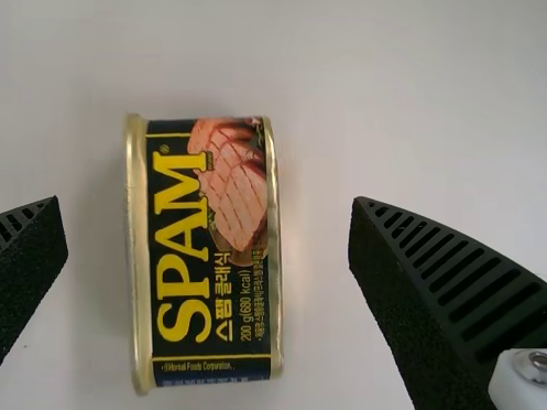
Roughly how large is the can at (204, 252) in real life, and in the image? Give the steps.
Actual size ≈ 8.8 cm
Opposite edges: (198, 119), (210, 383)
Size in the image = √((210 - 198)² + (383 - 119)²) = 264 px
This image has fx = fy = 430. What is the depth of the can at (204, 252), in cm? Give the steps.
Distance from the camera = focal length × actual size / size in the image = 430 × 8.8 / 264 = 14.3 cm
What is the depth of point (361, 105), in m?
0.187
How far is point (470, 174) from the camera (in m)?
0.187
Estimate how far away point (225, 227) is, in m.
0.141
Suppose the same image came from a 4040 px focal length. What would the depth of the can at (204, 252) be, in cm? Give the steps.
Distance from the camera = focal length × actual size / size in the image = 4040 × 8.8 / 264 = 134.7 cm
